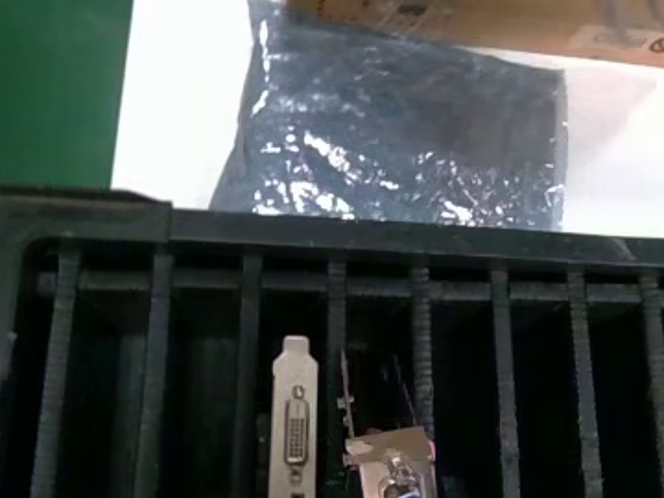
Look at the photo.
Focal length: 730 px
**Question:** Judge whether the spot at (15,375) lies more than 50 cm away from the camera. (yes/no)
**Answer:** no

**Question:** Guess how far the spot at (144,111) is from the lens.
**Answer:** 0.477 m

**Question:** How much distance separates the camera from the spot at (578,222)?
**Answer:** 0.496 m

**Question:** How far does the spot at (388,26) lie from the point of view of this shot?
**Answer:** 0.501 m

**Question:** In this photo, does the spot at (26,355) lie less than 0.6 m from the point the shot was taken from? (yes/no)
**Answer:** yes

